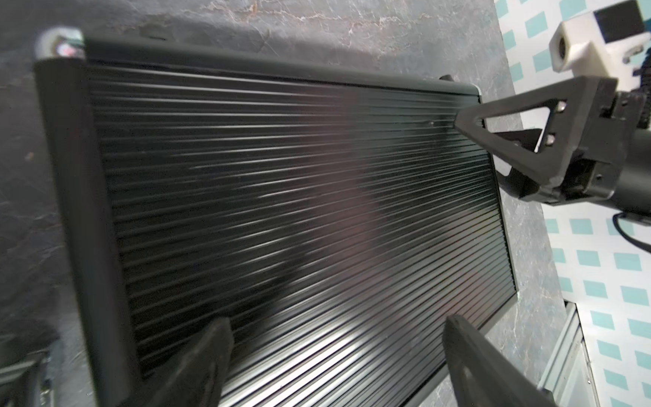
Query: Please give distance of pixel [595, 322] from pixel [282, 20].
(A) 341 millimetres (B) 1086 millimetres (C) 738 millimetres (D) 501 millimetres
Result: C
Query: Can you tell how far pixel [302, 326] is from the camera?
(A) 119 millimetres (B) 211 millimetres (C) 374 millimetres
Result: A
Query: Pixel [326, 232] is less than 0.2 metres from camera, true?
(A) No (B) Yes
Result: B
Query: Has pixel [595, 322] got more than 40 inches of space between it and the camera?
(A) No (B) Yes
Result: A
